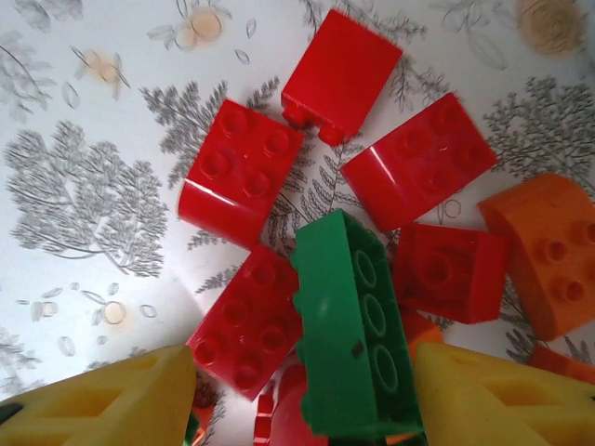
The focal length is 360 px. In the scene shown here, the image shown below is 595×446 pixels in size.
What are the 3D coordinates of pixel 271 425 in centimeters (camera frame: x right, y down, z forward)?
(-1.1, 7.4, 13.2)

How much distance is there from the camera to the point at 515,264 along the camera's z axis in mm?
143

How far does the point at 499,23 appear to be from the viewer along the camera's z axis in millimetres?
152

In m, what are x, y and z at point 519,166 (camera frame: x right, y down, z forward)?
(0.093, -0.024, 0.152)

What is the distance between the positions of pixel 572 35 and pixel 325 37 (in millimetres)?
109

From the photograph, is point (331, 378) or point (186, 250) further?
point (186, 250)

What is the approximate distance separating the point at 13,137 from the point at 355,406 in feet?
0.522

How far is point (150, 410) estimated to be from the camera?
6.8cm

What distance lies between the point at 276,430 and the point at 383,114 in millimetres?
127

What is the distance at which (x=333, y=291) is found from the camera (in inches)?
4.20

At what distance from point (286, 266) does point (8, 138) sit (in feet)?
0.399

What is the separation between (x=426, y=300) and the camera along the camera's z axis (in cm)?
13.4

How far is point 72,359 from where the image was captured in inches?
5.63

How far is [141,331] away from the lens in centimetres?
14.4

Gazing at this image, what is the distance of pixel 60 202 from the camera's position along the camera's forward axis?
14.3cm

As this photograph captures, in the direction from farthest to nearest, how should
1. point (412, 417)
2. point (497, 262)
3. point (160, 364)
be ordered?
point (497, 262)
point (412, 417)
point (160, 364)

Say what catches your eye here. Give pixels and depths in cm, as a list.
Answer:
- orange brick (544, 252): 13.1 cm
- green brick (349, 345): 9.7 cm

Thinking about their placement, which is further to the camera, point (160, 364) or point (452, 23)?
point (452, 23)
